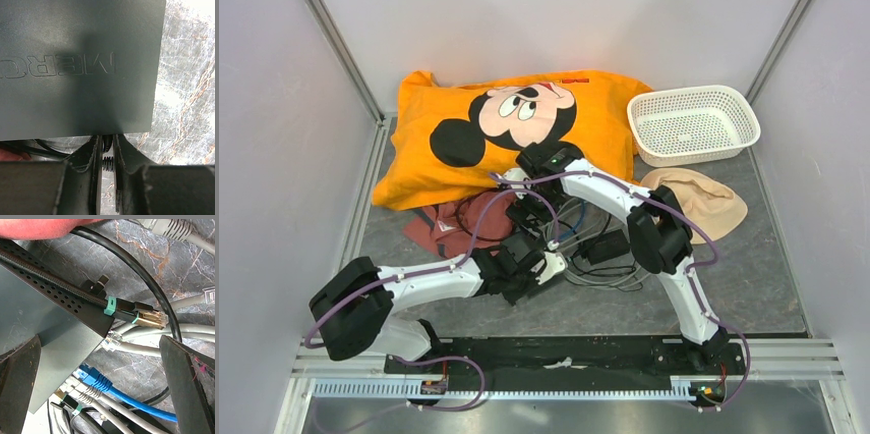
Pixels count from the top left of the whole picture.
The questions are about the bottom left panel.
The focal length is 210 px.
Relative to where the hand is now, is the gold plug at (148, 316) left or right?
Right.
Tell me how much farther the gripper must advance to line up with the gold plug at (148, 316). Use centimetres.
0.5 centimetres.
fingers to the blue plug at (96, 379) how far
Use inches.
1.8 inches.
